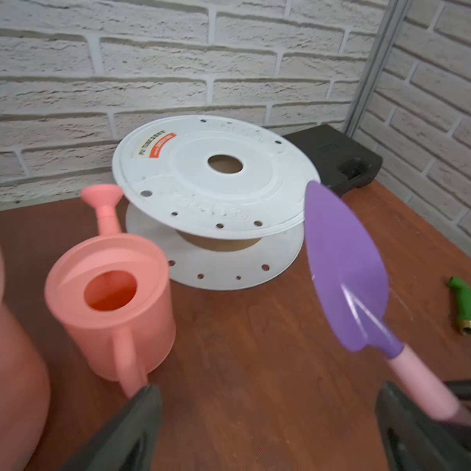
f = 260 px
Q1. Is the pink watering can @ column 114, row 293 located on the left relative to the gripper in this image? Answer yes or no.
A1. yes

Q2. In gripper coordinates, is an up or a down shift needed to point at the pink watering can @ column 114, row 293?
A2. down

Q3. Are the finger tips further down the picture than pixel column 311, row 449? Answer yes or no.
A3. no

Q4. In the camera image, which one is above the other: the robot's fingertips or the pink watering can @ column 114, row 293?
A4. the pink watering can @ column 114, row 293

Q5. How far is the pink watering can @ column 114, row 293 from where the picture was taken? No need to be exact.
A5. 241 millimetres

